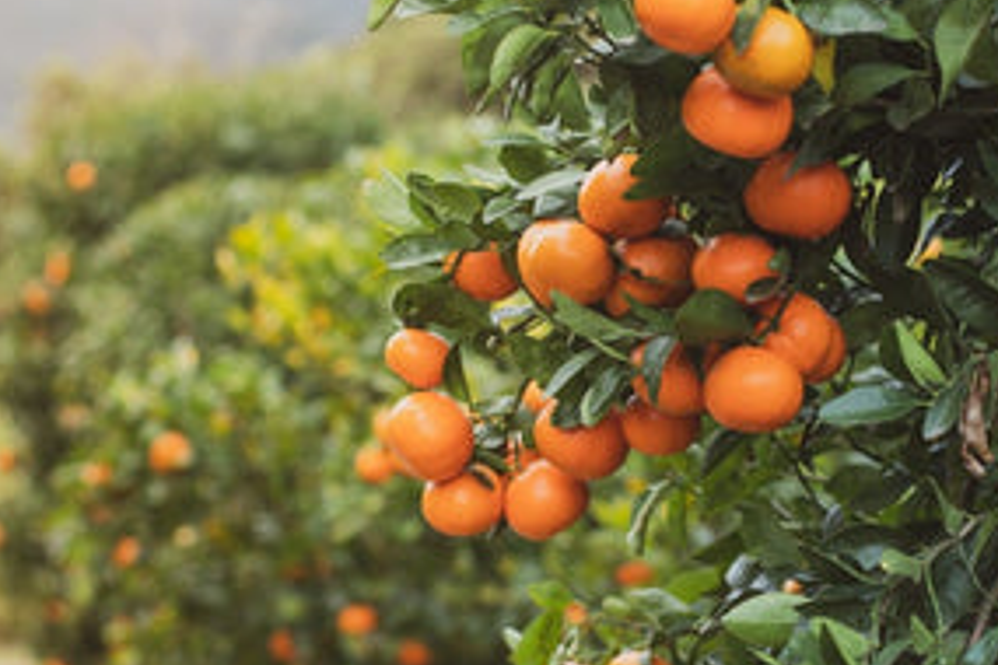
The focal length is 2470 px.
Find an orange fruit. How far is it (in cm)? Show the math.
Pixel: (754, 390)
Opposite edges: (705, 386), (803, 393)
Apparent span = √((803 − 705)² + (393 − 386)²) = 98 px
Physical span ≈ 6.3 cm
Depth = focal length × physical span / apparent span = 2470 × 6.3 / 98 = 158.8 cm
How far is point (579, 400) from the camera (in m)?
1.67
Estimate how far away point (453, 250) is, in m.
1.72
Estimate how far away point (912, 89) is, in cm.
155.0
